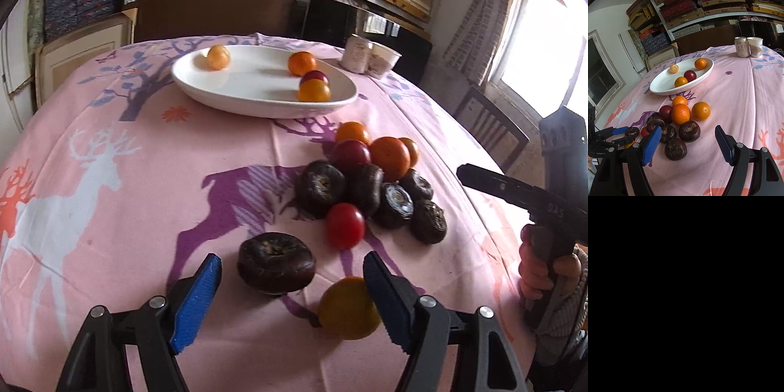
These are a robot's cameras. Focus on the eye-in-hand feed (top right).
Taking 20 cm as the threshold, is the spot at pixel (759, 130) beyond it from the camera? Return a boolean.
False
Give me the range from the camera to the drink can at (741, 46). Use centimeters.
29.6 cm
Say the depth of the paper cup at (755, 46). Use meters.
0.251 m
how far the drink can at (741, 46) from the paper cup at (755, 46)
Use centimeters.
6.5 cm
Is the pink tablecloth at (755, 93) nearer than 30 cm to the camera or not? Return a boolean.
True
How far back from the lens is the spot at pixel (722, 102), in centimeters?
19.7 cm
